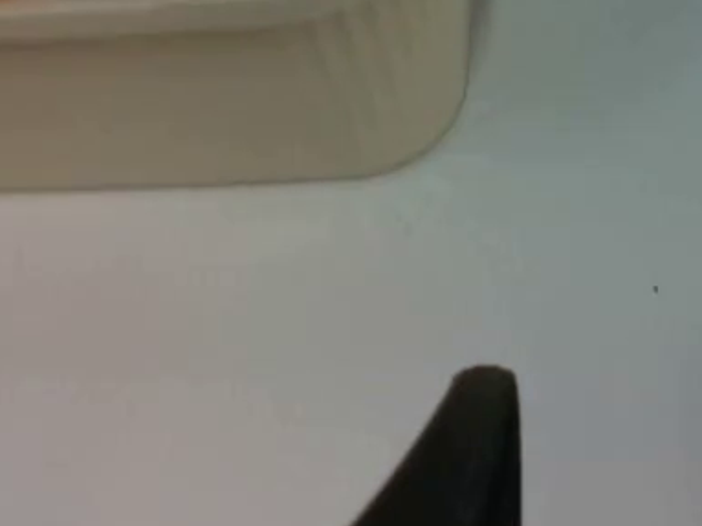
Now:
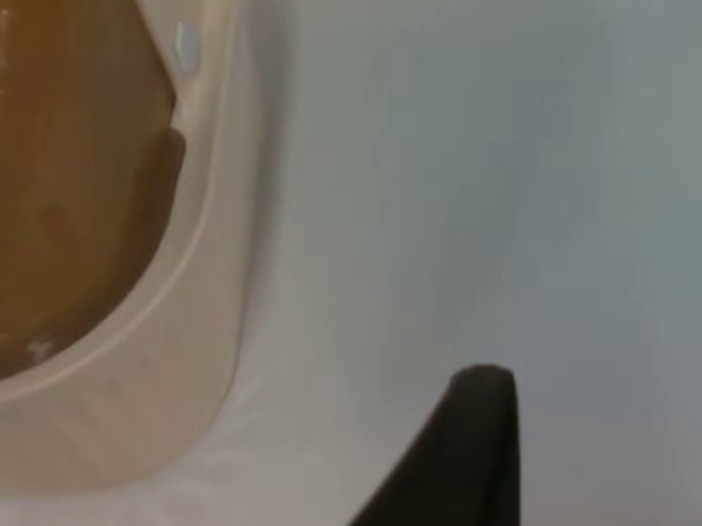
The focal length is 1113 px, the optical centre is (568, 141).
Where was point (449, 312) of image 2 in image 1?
[645, 53]
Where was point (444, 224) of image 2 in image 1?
out of view
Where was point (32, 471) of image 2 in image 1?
[300, 133]
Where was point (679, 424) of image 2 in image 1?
out of view
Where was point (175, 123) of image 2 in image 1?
out of view
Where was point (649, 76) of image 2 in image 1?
out of view
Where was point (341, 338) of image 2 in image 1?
[550, 72]
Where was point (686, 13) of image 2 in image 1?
out of view
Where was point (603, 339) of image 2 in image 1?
out of view
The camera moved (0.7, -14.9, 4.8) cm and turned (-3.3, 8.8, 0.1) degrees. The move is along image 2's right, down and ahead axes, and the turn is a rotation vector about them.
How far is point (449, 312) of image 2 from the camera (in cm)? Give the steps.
In image 1: (645, 53)
Lens distortion: small
Corrected for the turn = (645, 53) rotated by (3.3, -8.8, -0.1) degrees = (473, -12)
Shift in y = -12 - 312 = -324 px
Pixels from centre = -12 - 141 = -153 px
Depth = (focal length × move down - pixels from centre × move ahead) / shift = (1113 × (-14.9) - (-153) × 4.8) / (-324) = (-16583.7 - (-734.4)) / (-324) = -15849.3 / (-324) = 48.9 cm
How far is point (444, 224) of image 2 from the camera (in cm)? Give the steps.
In image 1: out of view, so can't triangulate
Depth ≈ 51.5 cm
